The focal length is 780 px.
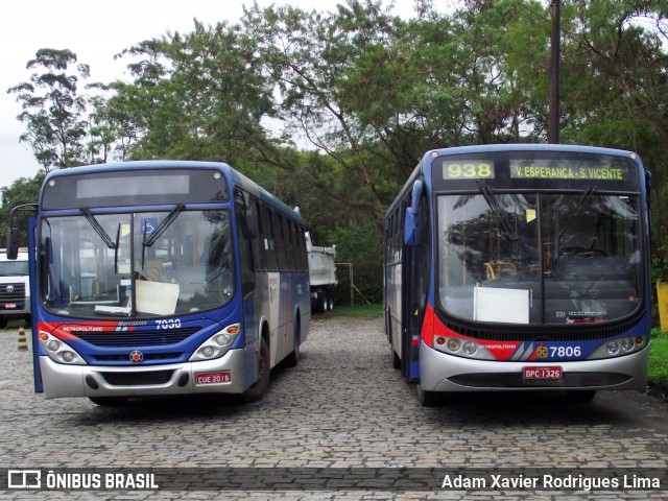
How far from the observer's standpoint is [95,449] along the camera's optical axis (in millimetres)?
7602

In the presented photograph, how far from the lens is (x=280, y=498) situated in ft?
18.9

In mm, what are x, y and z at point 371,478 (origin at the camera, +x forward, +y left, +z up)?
(6277, -297, -1830)

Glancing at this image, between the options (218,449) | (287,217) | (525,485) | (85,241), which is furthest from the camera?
(287,217)

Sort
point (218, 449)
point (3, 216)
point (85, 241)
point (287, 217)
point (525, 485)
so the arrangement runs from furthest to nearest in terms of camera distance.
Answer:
1. point (3, 216)
2. point (287, 217)
3. point (85, 241)
4. point (218, 449)
5. point (525, 485)

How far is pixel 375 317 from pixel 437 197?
2051 cm

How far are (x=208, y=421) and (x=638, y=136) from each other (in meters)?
10.8

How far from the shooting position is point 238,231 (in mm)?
9094

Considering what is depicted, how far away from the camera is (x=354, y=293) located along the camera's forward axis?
115 ft

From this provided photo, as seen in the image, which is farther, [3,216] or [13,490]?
[3,216]

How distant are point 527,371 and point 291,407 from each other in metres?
3.28

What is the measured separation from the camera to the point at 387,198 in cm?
2912

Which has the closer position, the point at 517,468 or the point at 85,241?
the point at 517,468

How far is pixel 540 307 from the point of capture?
8062 mm

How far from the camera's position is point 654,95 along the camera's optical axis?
47.0 ft

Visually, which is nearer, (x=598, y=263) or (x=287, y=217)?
(x=598, y=263)

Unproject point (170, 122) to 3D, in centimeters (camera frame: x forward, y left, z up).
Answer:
(2970, 620, 485)

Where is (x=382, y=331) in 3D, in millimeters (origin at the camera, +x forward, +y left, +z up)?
(22703, -1408, -2347)

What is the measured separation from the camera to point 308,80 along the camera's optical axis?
1084 inches

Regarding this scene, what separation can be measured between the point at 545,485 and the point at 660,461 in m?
1.33

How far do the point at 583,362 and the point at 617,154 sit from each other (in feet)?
7.69

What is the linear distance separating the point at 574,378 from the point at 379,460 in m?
2.39

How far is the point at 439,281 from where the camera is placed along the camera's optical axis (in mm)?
8195
